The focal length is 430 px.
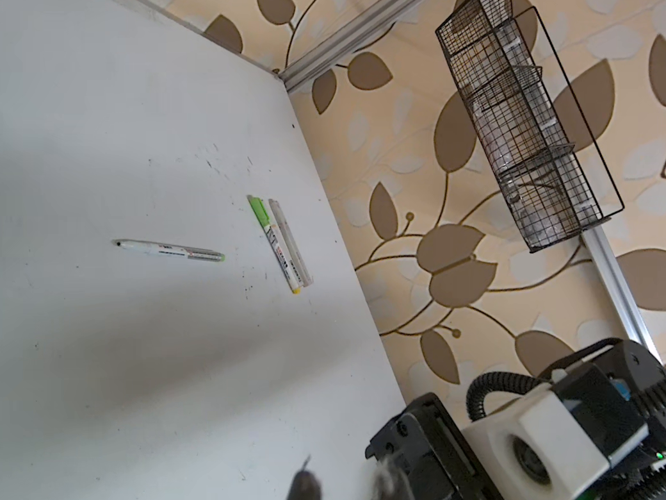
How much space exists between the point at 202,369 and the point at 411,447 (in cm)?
27.1

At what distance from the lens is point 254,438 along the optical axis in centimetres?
45.2

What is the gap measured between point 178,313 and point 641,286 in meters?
0.703

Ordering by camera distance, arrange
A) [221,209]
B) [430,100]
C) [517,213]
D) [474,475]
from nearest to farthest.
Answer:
[474,475] < [221,209] < [517,213] < [430,100]

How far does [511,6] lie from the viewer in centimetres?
72.5

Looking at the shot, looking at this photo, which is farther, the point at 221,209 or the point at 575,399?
the point at 221,209

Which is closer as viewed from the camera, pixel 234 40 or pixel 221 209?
pixel 221 209

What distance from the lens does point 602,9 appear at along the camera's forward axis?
686 mm

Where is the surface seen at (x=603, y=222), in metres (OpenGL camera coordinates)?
(0.418, 0.040, -0.642)

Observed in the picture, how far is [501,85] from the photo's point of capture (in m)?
0.698

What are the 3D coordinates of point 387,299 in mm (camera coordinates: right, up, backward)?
(115, -96, -879)

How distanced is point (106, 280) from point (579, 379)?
0.363 meters

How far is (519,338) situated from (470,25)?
525 millimetres

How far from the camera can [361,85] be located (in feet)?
2.902

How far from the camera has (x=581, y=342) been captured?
28.62 inches

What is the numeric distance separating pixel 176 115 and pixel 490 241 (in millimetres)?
564

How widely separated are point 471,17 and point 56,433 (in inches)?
30.63

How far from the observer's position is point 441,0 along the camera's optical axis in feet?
2.642

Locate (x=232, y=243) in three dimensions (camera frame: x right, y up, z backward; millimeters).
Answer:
(-125, 7, -542)

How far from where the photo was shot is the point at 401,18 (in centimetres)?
84.1

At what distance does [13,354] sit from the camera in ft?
0.978

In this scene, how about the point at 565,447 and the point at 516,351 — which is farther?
the point at 516,351

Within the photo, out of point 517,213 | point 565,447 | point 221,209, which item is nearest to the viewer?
point 565,447
